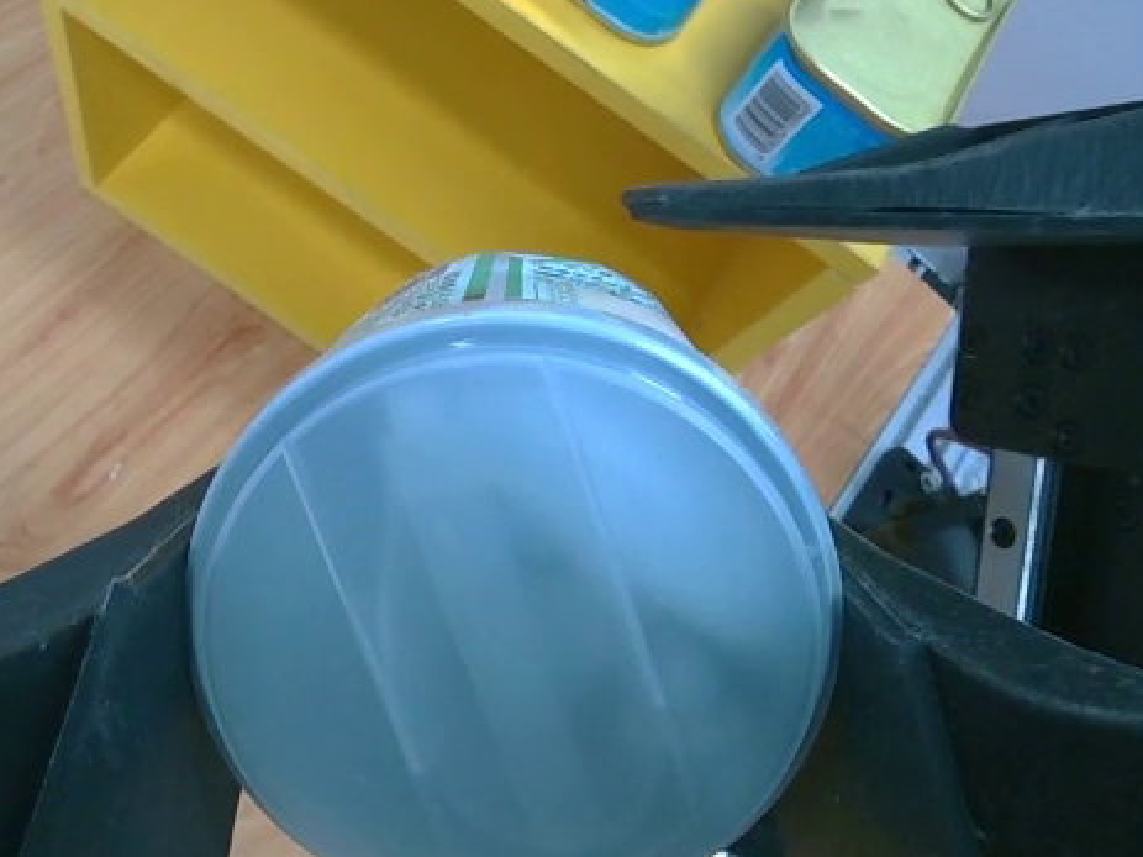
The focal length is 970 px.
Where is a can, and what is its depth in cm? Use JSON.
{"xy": [517, 596], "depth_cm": 9.3}
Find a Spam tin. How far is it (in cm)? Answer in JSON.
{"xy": [880, 50], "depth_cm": 26.5}
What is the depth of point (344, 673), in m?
0.095
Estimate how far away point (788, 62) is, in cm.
26.3
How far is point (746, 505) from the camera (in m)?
0.092
